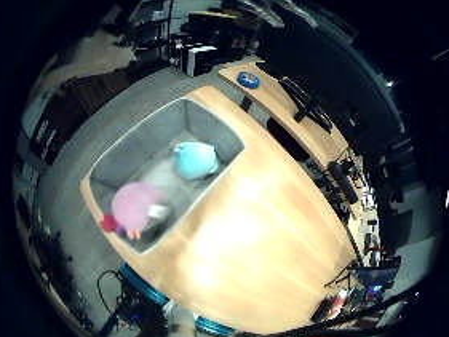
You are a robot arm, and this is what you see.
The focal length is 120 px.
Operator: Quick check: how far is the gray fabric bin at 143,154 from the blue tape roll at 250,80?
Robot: 57.6cm
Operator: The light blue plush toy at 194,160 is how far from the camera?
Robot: 31.6cm
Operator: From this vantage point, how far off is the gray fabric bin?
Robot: 31.3cm
